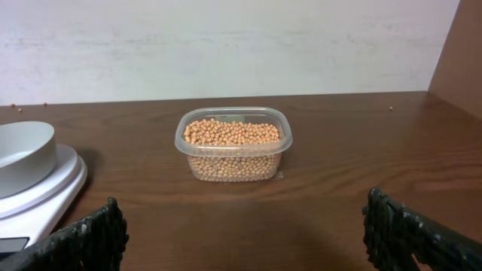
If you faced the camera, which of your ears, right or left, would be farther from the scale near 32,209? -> left
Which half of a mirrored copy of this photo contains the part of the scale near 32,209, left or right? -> right
